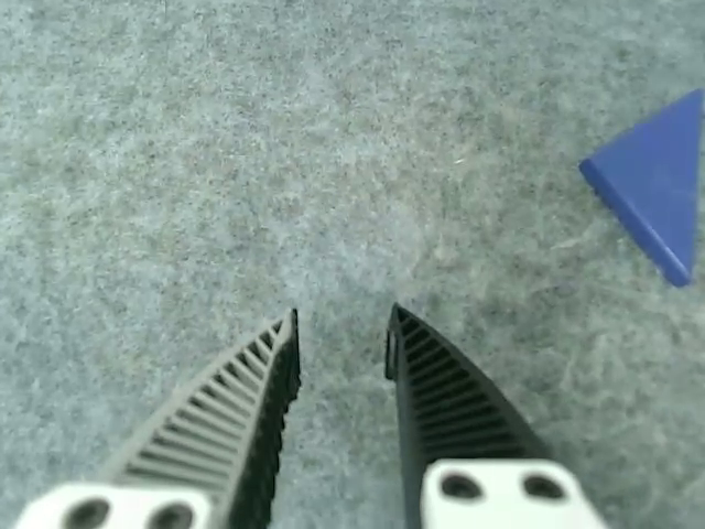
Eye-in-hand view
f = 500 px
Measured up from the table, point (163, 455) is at six centimetres.
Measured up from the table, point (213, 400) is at five centimetres.
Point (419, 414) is five centimetres above the table.
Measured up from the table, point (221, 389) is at five centimetres.
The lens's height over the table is fifteen centimetres.
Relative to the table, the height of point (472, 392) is five centimetres.
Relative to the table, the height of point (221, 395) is five centimetres.
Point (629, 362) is zero centimetres above the table.
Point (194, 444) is six centimetres above the table.
